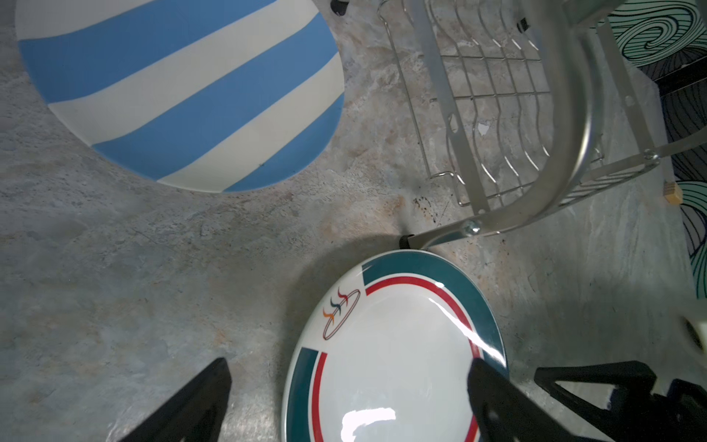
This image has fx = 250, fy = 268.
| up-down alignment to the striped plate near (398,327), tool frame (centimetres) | down by 7.8 |
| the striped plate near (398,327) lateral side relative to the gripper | right |
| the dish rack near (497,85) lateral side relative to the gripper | right |
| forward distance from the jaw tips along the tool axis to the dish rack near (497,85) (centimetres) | 30.6 |
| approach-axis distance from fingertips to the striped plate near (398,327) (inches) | 3.6 |
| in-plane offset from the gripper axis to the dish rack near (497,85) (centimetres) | right by 19.9; up by 9.7 |
